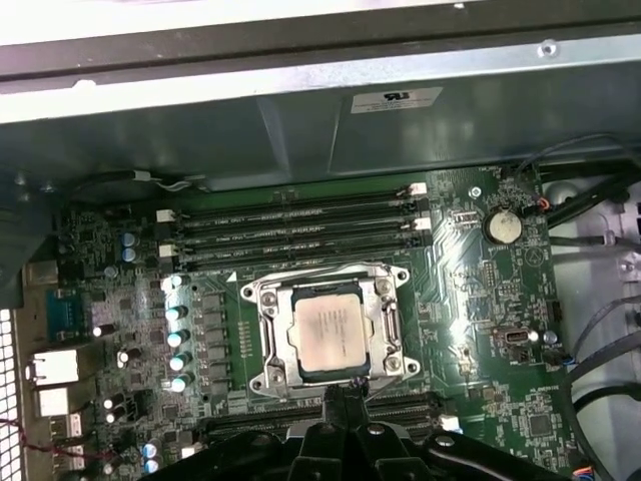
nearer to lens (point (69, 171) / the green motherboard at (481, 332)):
point (69, 171)
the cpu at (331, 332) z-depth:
0.235m
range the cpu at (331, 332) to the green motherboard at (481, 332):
0.094m
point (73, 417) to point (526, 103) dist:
0.278m
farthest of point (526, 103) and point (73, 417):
point (73, 417)
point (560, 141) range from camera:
0.215m
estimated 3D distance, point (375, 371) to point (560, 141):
0.165m
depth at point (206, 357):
0.240m
